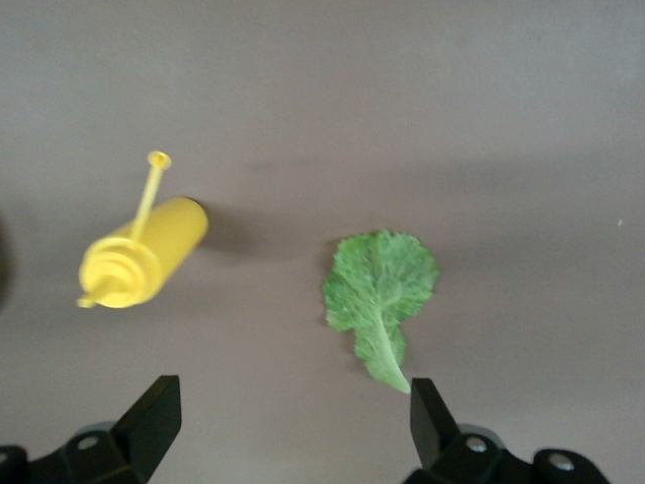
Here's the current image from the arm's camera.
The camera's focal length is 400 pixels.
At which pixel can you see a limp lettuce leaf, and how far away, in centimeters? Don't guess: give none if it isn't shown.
column 383, row 286, 39.3 centimeters
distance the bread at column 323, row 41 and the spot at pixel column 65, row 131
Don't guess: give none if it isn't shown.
none
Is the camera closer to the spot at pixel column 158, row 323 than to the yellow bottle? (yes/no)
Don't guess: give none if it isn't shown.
no
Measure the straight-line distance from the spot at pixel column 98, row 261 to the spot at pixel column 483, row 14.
36.6 centimeters
